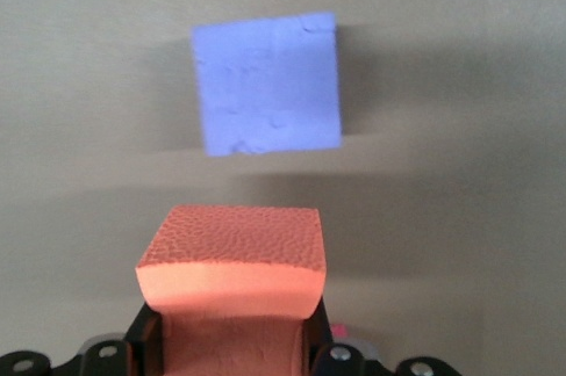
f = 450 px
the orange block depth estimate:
6 in
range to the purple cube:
8 in
